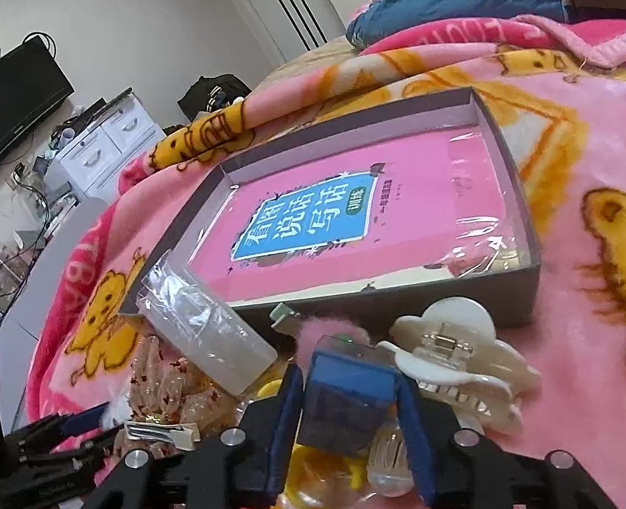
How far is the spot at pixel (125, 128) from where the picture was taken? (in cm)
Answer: 131.5
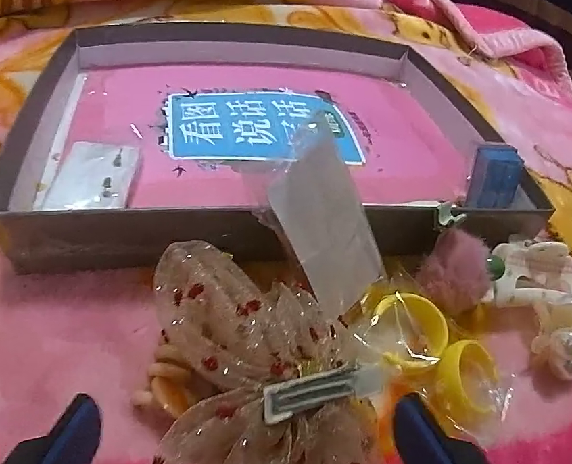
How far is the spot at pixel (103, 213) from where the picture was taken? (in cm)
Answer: 15.0
